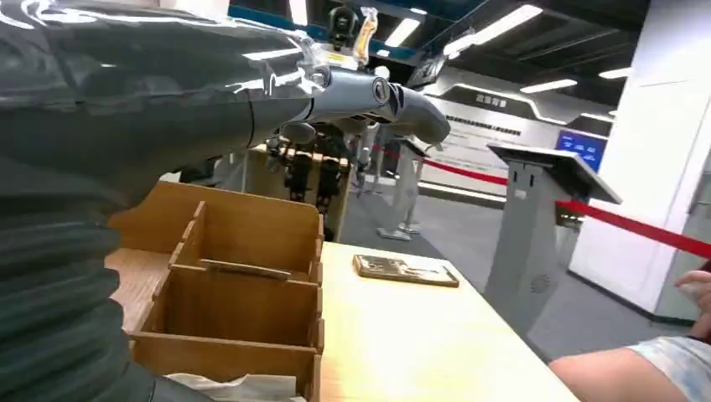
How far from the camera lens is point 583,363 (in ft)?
2.31

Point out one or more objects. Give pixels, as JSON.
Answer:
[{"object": "box", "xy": [243, 277]}]

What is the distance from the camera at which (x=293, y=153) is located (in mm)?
2207

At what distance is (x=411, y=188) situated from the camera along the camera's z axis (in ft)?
11.84

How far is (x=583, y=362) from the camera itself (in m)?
0.71
